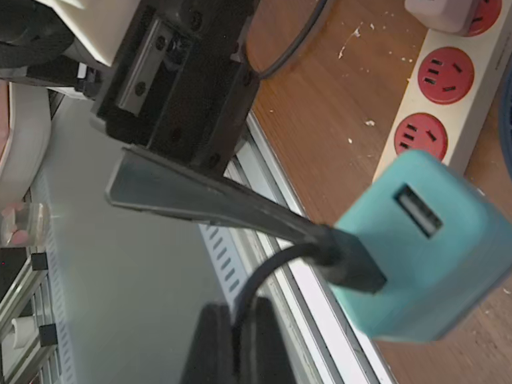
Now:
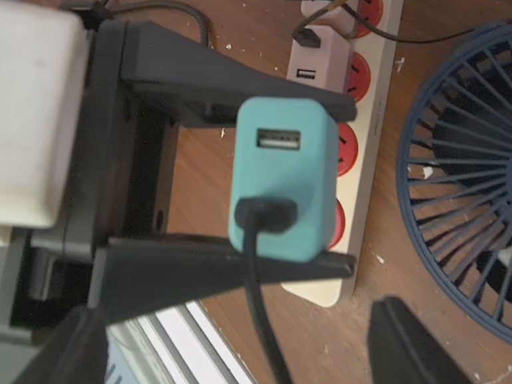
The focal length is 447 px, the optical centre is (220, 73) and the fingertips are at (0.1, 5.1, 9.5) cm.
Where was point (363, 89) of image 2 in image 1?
[490, 20]
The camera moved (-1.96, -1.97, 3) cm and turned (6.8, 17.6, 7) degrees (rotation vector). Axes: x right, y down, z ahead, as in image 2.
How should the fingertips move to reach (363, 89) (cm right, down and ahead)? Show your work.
In image 1: (490, 20)
Lens distortion: small
With the camera's turn undone = (490, 20) rotated by (-6.8, -17.6, -7) degrees = (322, 56)
Shift in x = 322 - 363 = -41 px
Pixels from centre = 322 - 220 = 102 px
Depth = (focal length * move right - pixels from centre * move ahead) / shift = (447 * (-1.96) - 102 * 3) / (-41) = (-876.12 - 306) / (-41) = -1182.12 / (-41) = 28.8 cm
Right of the camera = (x - centre x) * depth / focal length = (363 - 220) * 28.8 / 447 = 9.2 cm
Down from the camera = (y - centre y) * depth / focal length = (89 - 73) * 28.8 / 447 = 1.0 cm
From the fingertips = (right, down, depth) - fingertips = (9.2, 1.0, 28.8) - (0.1, 5.1, 9.5) = (9.1, -4.1, 19.3) cm
Is that point where the fingertips would close? no
